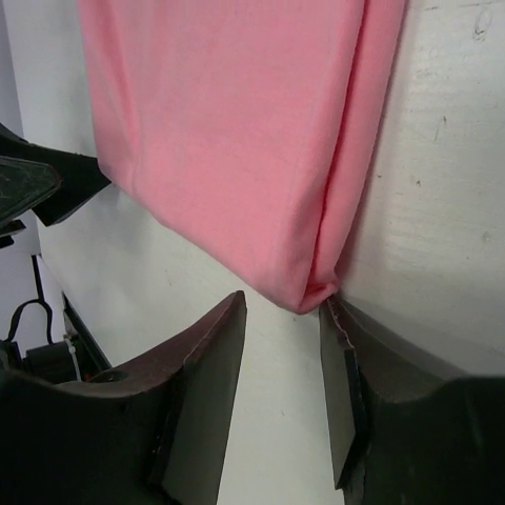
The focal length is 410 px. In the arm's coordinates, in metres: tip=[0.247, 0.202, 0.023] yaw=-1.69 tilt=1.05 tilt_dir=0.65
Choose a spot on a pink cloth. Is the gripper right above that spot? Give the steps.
Pink cloth: at (238, 107)
Where the gripper would land: (282, 304)
Offset right in the image ≈ -0.023 m
Offset up in the image ≈ 0.070 m
Image right, in the arm's axes = (cos(yaw), sin(yaw)) = (cos(-1.69), sin(-1.69)) = (-0.119, -0.993)
Image up, in the arm's axes = (-sin(yaw), cos(yaw)) = (0.993, -0.119)
Move = offset right * image right + offset up * image up = -0.023 * (-0.119, -0.993) + 0.070 * (0.993, -0.119) = (0.072, 0.015) m
Goal = tip + move = (0.247, 0.202) + (0.072, 0.015) = (0.319, 0.217) m
Length of the move = sqrt(0.072^2 + 0.015^2) = 0.074 m
Lined up (within 0.02 m)? 0.074 >= 0.02, so no
